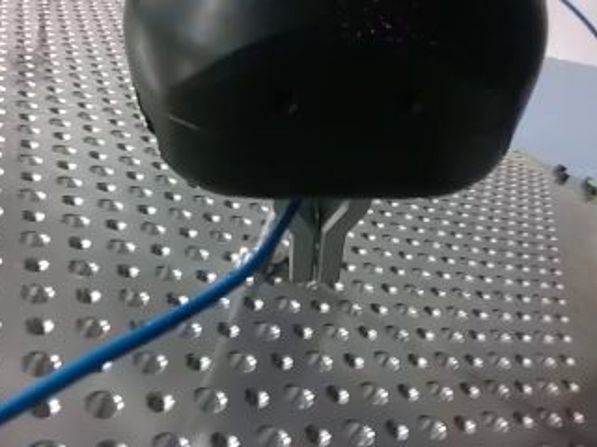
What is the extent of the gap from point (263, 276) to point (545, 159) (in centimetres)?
50.6

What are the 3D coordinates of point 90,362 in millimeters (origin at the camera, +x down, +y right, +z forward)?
(37, -55, 148)

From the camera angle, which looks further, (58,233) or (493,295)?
(493,295)

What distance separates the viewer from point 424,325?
231 millimetres

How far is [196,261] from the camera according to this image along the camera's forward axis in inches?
8.22

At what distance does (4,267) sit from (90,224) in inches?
1.59

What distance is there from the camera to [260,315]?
195 mm

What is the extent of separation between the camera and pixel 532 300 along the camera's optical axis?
0.291m

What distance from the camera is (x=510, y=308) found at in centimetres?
27.4

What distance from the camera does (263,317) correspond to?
19.5 centimetres

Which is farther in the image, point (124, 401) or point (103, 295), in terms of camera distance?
point (103, 295)

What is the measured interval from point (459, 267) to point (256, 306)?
133mm

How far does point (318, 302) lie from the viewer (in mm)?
217

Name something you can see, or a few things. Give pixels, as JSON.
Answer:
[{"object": "blue cable", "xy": [153, 326]}]

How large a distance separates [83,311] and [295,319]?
7.3 centimetres

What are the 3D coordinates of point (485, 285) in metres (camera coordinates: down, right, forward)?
(0.031, 0.093, 0.285)

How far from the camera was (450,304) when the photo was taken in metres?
0.254

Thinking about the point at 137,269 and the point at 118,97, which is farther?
the point at 118,97
